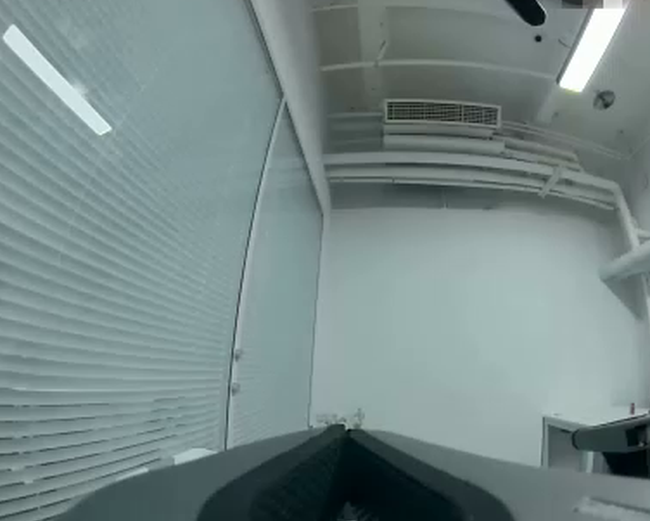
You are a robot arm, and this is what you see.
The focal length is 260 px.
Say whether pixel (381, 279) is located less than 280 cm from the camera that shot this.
yes
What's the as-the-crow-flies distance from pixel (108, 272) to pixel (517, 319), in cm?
254.8 cm
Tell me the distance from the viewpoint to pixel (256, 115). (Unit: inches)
40.1 in
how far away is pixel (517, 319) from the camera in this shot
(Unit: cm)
185.7 cm
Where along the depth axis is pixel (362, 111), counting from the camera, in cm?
227.8 cm
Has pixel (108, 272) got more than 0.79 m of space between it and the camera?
no
